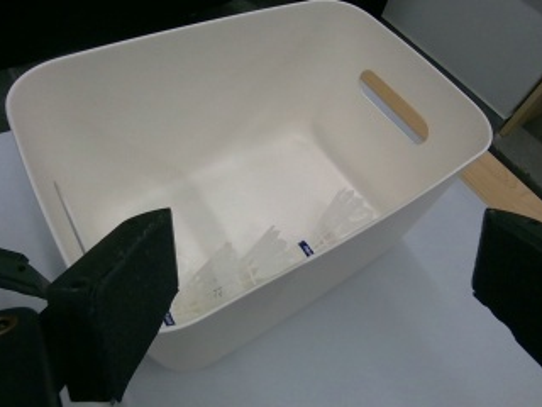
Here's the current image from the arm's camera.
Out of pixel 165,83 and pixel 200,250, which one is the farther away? pixel 200,250
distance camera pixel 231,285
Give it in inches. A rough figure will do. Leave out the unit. 11
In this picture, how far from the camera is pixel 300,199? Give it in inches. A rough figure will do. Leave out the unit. 14
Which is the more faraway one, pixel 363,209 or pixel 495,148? pixel 495,148
